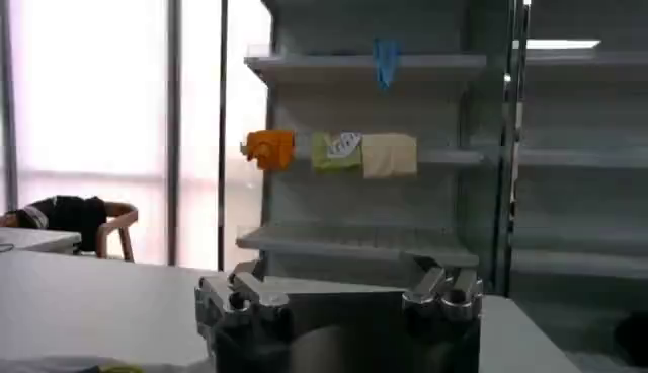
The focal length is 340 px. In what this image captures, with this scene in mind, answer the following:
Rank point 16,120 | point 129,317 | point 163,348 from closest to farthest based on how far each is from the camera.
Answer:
point 163,348 < point 129,317 < point 16,120

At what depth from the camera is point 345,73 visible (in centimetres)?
132.6

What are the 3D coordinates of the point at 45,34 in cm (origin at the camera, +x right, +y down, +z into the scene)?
(-182.3, -101.6, 214.3)

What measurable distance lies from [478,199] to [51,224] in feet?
6.879

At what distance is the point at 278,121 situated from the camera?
65.20 inches

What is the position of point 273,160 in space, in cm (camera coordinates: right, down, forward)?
(-20.1, -12.0, 124.8)

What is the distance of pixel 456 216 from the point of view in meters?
1.513

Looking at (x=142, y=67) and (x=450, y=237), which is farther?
(x=142, y=67)

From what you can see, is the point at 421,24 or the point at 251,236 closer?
the point at 251,236

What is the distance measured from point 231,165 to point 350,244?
38.41 inches

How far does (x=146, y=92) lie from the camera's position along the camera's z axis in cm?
204.4

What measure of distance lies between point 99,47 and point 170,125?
0.710m

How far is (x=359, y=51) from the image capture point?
1.584m

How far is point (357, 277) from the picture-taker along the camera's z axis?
5.187ft

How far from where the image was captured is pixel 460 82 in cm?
136.1

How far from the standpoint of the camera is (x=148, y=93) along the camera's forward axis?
2.043m

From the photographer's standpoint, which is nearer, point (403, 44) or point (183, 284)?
point (183, 284)

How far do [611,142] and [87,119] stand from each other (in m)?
2.833

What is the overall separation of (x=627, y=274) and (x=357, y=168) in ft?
3.166

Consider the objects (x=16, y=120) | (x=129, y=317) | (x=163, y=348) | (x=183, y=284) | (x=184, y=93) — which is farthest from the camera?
(x=16, y=120)

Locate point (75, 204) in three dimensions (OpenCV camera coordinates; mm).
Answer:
(-1401, 61, 1842)

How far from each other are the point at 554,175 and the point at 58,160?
2863 millimetres

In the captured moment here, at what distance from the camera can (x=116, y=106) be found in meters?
2.095
